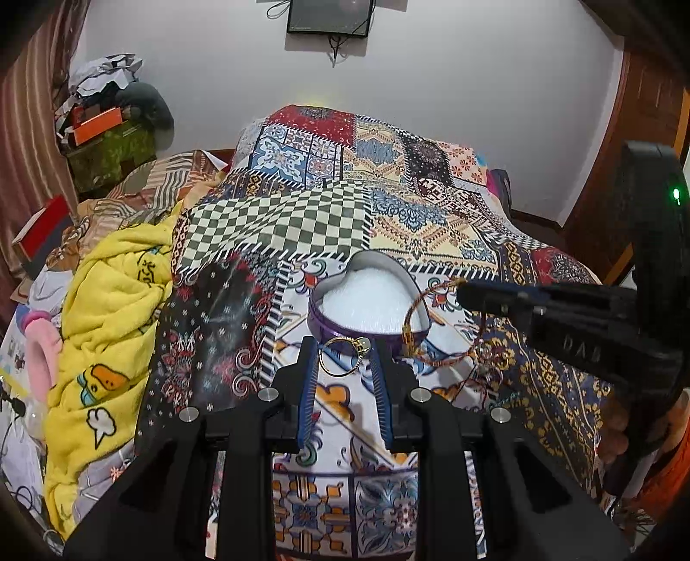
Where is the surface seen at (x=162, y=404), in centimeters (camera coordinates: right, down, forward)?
(-20.9, 14.4, 22.2)

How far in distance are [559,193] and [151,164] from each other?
263.1 centimetres

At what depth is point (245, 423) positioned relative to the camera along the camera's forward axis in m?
0.063

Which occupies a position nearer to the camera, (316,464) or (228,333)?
(316,464)

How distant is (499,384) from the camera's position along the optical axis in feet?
0.672

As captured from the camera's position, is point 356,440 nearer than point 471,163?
Yes

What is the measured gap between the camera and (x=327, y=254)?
27.7 cm

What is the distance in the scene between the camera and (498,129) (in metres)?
1.258

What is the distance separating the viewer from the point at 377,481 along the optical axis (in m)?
0.136

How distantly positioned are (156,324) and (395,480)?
312 millimetres

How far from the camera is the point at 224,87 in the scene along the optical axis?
1.059m

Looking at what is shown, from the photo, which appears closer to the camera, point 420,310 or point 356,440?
point 356,440

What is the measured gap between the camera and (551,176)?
1.451m

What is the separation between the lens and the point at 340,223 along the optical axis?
309 mm

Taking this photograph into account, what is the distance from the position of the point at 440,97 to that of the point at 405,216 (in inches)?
52.24

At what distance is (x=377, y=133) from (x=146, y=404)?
2.652 feet

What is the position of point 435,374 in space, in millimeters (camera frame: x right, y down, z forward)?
(77, 82, 207)

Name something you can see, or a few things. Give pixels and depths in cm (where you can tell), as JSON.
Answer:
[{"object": "thin gold ring", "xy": [343, 356]}, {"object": "heart-shaped box", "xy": [370, 297], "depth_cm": 22.8}, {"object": "patchwork bedspread", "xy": [431, 224], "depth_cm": 32.6}]
